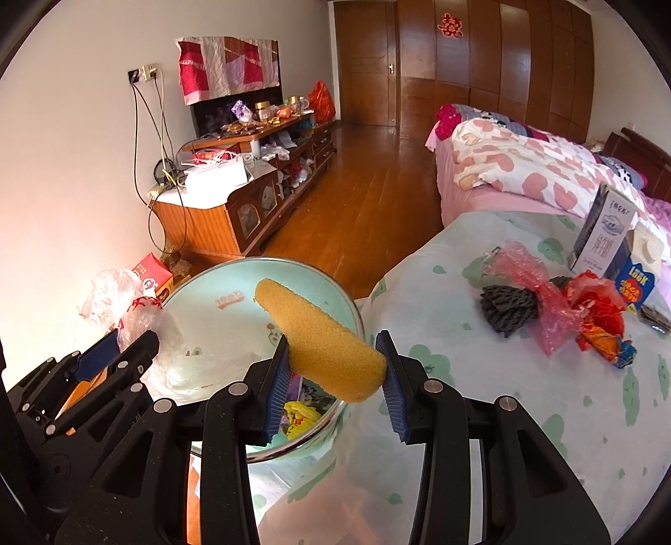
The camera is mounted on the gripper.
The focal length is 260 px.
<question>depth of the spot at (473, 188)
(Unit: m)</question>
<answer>0.752 m</answer>
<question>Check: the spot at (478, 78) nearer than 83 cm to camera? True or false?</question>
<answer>false</answer>
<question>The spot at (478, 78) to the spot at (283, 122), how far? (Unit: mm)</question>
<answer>2604 mm</answer>
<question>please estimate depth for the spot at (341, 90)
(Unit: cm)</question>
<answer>316.4 cm</answer>
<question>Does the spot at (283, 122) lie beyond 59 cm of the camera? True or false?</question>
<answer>true</answer>
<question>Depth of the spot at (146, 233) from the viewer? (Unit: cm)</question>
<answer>101.0 cm</answer>
